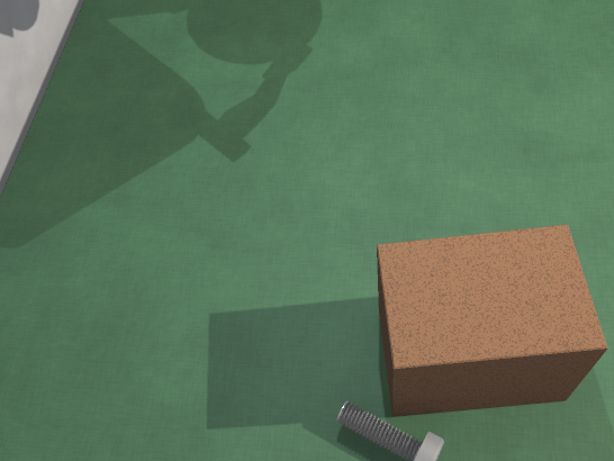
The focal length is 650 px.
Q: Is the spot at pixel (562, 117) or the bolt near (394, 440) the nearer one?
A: The bolt near (394, 440)
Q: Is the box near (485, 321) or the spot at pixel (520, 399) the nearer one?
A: The box near (485, 321)
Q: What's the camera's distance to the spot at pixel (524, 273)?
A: 37.4cm
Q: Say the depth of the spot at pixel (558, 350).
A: 35.0cm
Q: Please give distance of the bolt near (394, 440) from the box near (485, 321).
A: 10.5cm
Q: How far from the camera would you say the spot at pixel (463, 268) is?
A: 38.0cm
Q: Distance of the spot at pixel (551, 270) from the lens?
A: 37.4cm
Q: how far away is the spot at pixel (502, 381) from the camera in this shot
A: 38.7cm
